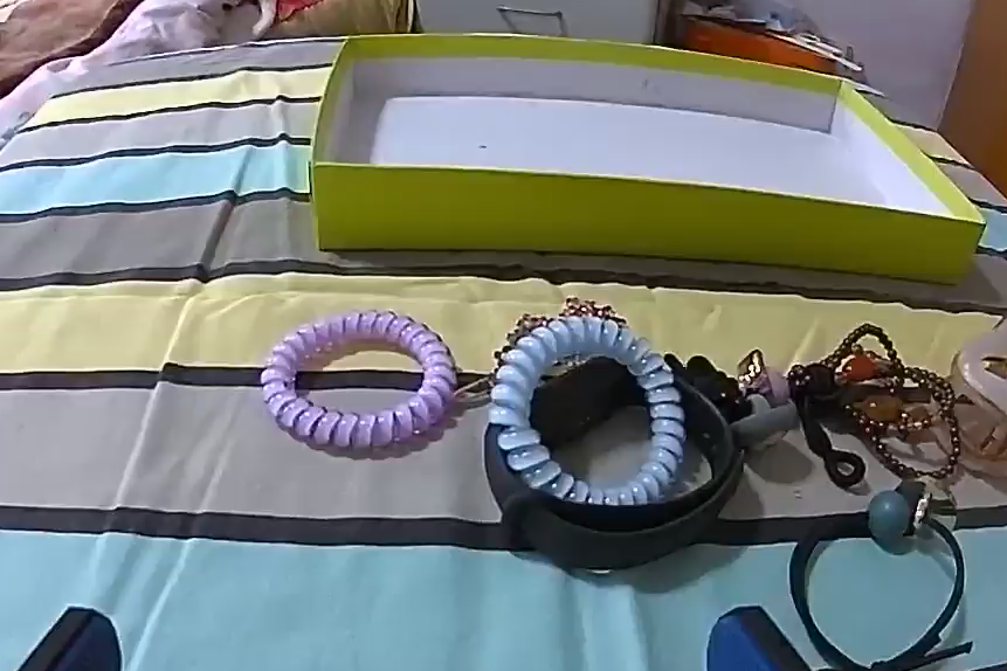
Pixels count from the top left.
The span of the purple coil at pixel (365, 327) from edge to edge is 5 centimeters.
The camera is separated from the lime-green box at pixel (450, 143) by 31 centimeters.
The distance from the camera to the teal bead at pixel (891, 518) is 16 centimeters.
